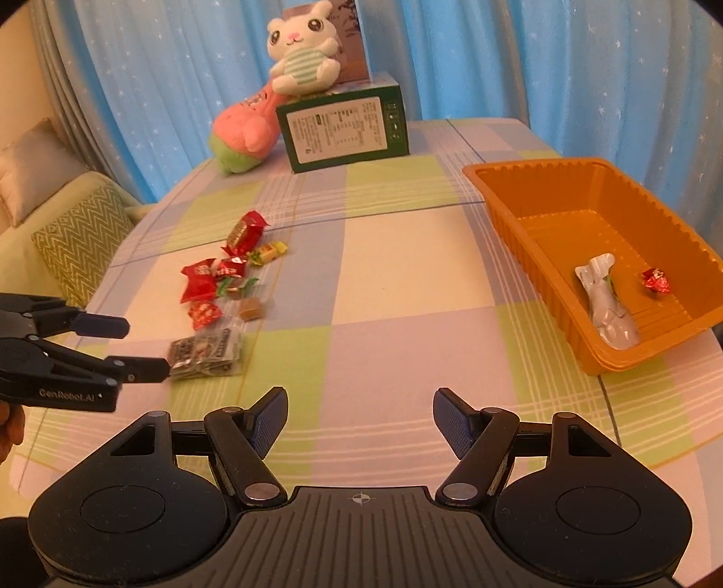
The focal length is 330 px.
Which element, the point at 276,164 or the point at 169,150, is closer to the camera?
the point at 276,164

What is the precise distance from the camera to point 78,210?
0.909m

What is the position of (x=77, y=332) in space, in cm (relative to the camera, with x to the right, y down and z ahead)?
(-22.5, 1.5, 20.2)

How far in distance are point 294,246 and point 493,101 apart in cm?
65.2

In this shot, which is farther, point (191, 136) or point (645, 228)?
point (191, 136)

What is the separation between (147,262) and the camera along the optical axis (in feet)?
1.483

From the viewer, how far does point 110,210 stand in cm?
100.7

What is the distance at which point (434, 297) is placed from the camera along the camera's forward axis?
302mm

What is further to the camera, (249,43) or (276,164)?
(249,43)

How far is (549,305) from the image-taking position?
258mm

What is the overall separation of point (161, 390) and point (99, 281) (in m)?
1.059

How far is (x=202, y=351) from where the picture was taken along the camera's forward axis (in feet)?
0.908

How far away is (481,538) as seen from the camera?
0.140ft

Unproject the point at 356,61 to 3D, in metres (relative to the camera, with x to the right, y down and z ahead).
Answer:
(-0.006, -0.472, 0.512)

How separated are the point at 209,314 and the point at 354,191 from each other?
0.860ft

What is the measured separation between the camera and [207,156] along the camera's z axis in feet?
3.392

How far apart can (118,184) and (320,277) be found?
1413 millimetres

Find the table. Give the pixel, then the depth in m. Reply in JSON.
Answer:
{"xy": [406, 271], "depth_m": 0.333}
